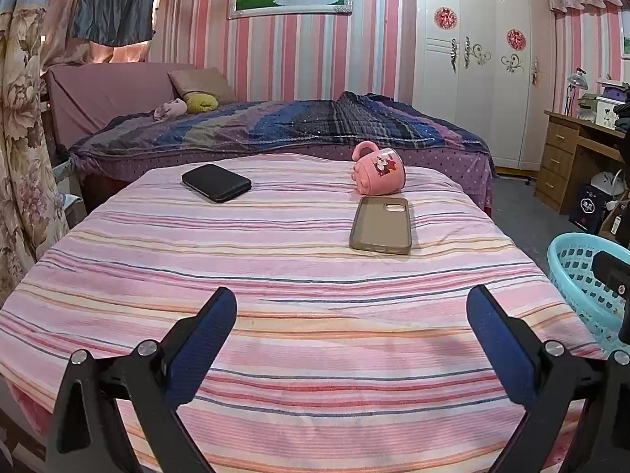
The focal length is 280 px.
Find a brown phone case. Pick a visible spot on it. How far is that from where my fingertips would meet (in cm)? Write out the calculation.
Where the fingertips would meet: at (349, 284), depth ≈ 13.1 cm
Brown phone case: at (381, 228), depth ≈ 37.6 cm
Ahead = object depth - fingertip depth = 37.6 - 13.1 = 24.5 cm
Right of the fingertips ≈ 4.3 cm
Down from the fingertips ≈ -1.2 cm
Straight-line distance = √(ahead² + right² + down²) = √(24.5² + 4.3² + (-1.2)²) = 24.9 cm
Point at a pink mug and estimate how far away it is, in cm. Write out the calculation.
Pixel: (378, 172)
Edge pixels: (353, 168), (404, 168)
Apparent size = 404 - 353 = 51 px
Actual size ≈ 8.4 cm
Distance = focal length · actual size / apparent size = 280 · 8.4 / 51 = 46.1 cm
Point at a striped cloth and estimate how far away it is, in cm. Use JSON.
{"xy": [351, 389], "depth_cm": 16.8}
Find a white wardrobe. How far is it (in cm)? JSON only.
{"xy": [483, 25], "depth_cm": 195.1}
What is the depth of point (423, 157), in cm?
102.6
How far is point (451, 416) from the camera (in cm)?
14.4
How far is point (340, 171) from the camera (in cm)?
55.1
